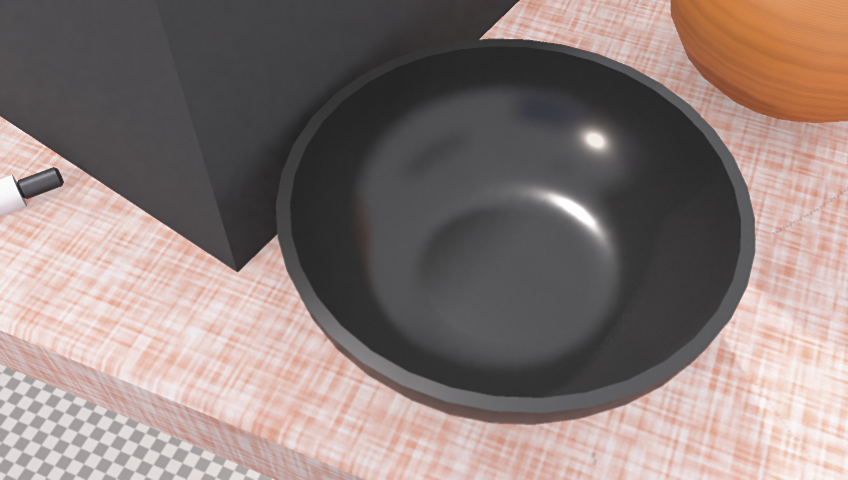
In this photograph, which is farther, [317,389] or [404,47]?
[404,47]

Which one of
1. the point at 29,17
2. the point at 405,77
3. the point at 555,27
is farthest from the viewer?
the point at 555,27

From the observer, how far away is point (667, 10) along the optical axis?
0.282 m

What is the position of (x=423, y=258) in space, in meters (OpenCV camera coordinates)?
(0.000, 0.005, 0.219)

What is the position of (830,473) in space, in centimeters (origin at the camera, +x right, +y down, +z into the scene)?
(8.8, 5.0, 19.0)

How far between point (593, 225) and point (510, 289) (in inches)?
1.17

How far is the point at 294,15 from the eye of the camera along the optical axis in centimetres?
19.0

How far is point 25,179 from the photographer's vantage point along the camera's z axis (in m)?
0.231

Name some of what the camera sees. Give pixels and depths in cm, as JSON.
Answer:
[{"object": "plug", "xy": [27, 189], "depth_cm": 23.0}]

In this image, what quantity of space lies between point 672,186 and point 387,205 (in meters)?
0.071

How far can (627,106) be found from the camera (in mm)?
220

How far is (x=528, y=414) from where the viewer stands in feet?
0.534

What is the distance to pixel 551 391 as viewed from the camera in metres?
0.191

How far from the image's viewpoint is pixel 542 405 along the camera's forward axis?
0.162 meters

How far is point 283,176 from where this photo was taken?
19.6 cm

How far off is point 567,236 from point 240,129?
0.281ft

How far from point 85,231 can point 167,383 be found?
0.053 m

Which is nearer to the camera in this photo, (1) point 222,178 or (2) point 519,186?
(1) point 222,178
